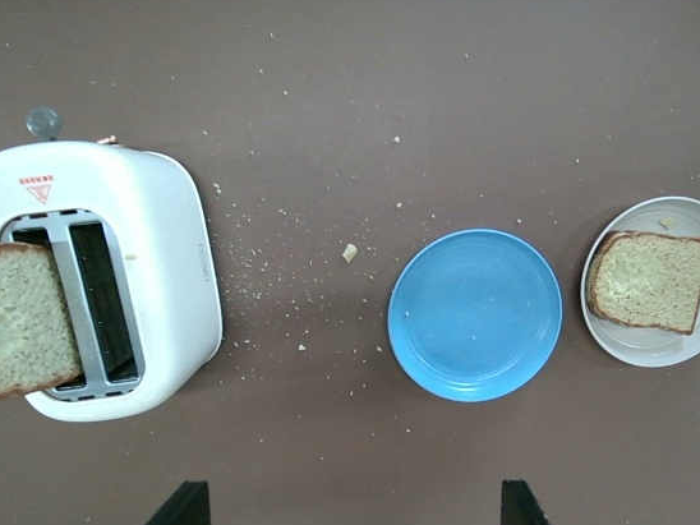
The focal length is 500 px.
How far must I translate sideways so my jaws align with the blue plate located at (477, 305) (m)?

0.111 m to the right

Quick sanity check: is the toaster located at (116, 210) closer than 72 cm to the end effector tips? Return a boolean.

true

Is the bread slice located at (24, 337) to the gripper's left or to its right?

left

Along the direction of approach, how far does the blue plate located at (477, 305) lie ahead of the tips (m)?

0.408 m

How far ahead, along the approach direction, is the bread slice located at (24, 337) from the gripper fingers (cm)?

18.6 cm

